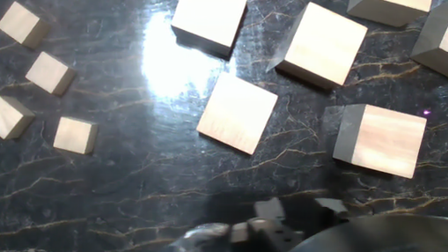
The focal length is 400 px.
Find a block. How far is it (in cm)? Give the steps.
Pixel: (382, 132)
Edges: (340, 129), (419, 149)
Span in pixels = √((419 - 340)² + (149 - 129)²) = 81 px
Actual span ≈ 7.7 cm
Distance = focal length · actual span / span in pixels = 400 · 7.7 / 81 = 38.0 cm
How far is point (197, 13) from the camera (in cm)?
36.3
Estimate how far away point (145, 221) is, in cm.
41.6
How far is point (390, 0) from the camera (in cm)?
37.3
